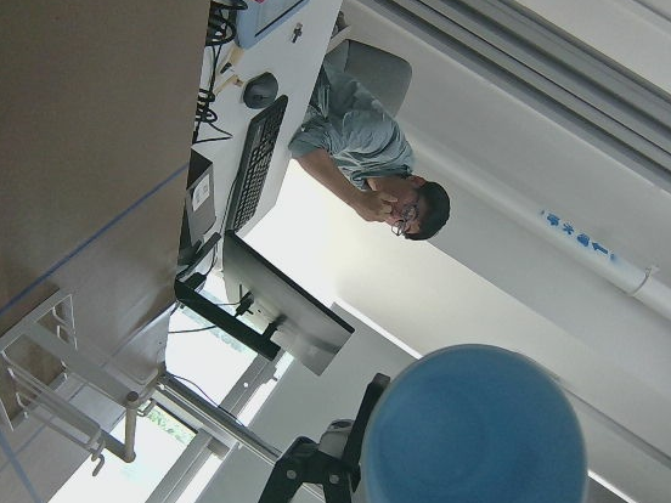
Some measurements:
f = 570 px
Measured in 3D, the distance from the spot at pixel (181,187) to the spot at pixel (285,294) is three hundred forty-four millimetres.
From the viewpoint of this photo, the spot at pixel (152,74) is six hundred twenty-two millimetres away.
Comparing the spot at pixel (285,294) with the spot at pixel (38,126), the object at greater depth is the spot at pixel (285,294).
